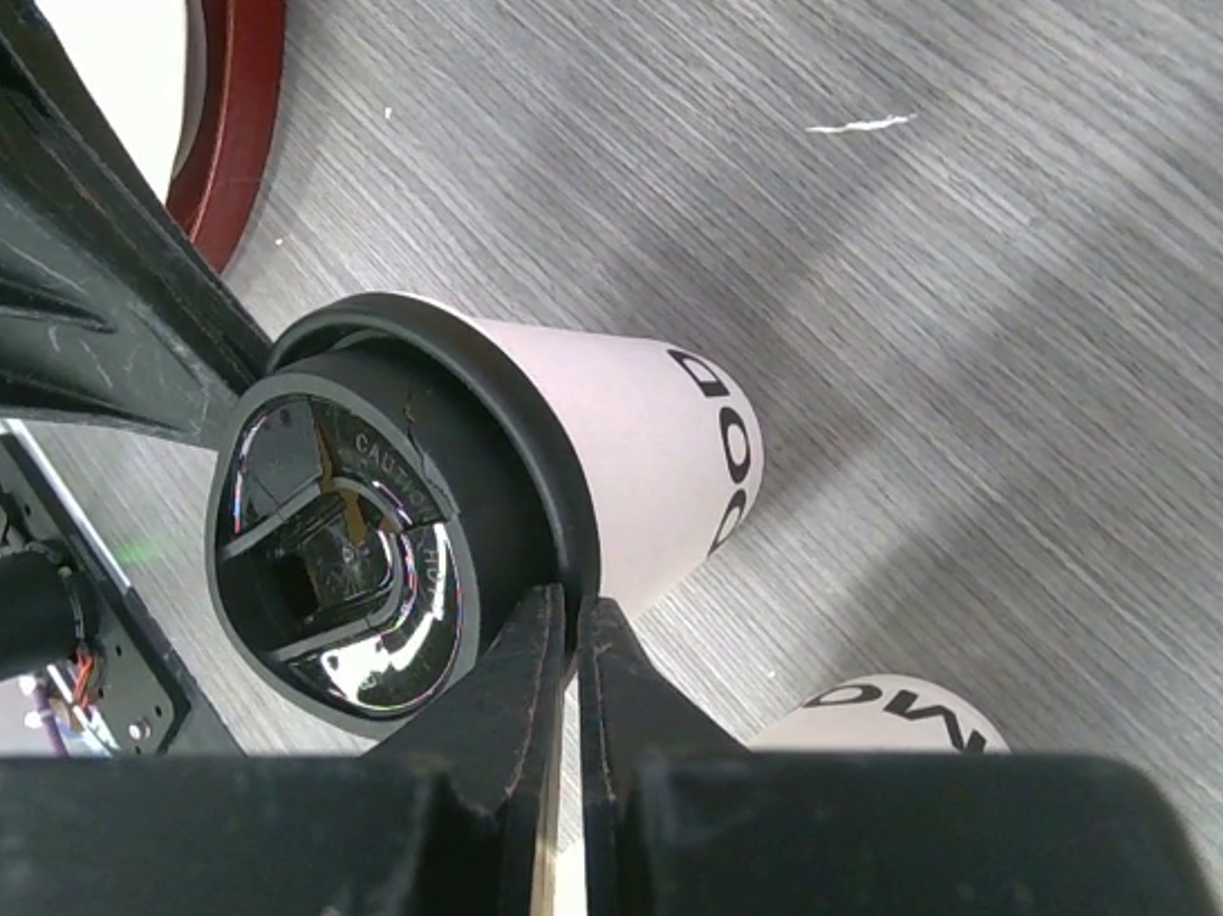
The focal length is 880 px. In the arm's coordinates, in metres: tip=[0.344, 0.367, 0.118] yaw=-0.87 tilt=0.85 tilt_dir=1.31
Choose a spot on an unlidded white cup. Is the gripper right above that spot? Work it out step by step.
Unlidded white cup: pixel (885, 713)
Spot straight below the gripper: (674, 568)
Offset right in the picture: about 0.035 m
Offset up in the picture: about -0.039 m
Picture right, in the arm's axes = (cos(yaw), sin(yaw)) = (cos(-0.87), sin(-0.87)) = (0.645, -0.764)
Picture up, in the arm's axes = (-sin(yaw), cos(yaw)) = (0.764, 0.645)
Move = offset right * picture right + offset up * picture up = 0.035 * (0.645, -0.764) + (-0.039) * (0.764, 0.645) = (-0.007, -0.052) m
Target = tip + move = (0.344, 0.367) + (-0.007, -0.052) = (0.337, 0.315) m
Length of the move = sqrt((-0.007)^2 + (-0.052)^2) = 0.052 m
Lined up (within 0.02 m)? 0.052 >= 0.02, so no
